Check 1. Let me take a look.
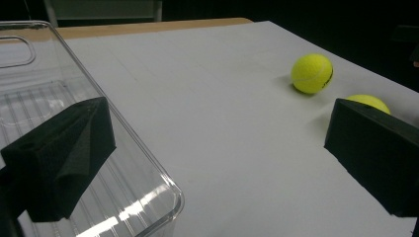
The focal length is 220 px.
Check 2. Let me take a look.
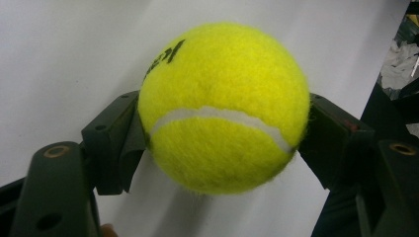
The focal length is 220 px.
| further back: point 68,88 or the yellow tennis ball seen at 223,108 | point 68,88 |
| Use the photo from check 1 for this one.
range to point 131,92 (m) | 0.285 |
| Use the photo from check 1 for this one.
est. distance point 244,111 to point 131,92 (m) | 0.157 |
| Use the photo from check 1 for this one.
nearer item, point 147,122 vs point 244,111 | point 147,122 |
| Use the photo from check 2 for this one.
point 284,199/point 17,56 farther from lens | point 284,199 |
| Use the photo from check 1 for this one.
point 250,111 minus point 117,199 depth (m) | 0.132 |
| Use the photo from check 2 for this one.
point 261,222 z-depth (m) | 0.133 |
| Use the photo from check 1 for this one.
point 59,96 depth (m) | 0.252 |
